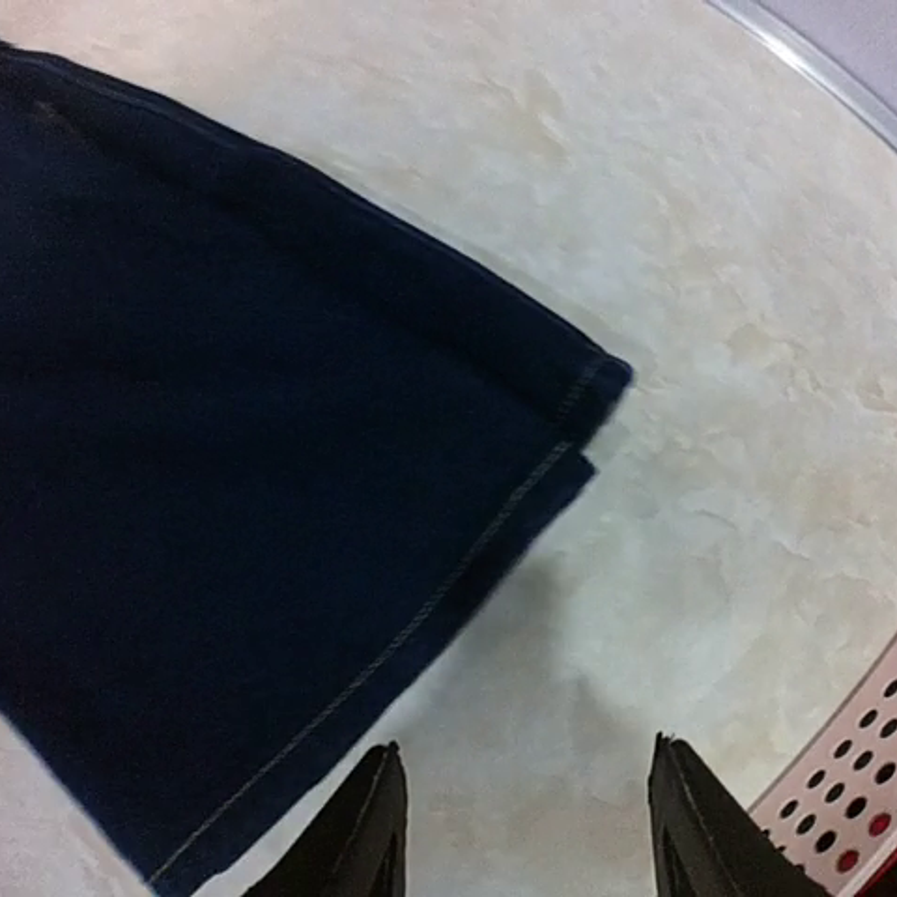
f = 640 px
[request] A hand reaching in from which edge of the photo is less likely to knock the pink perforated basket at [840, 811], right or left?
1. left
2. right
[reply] 1
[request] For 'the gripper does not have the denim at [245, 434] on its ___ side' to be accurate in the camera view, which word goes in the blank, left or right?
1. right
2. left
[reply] 1
